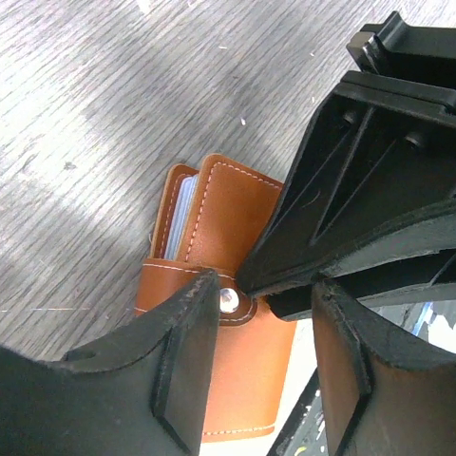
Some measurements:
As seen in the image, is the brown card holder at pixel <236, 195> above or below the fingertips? Above.
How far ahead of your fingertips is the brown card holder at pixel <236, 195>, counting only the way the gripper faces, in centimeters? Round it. About 3 cm.
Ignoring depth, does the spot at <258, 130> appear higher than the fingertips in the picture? Yes.
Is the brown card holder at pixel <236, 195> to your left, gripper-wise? Yes.
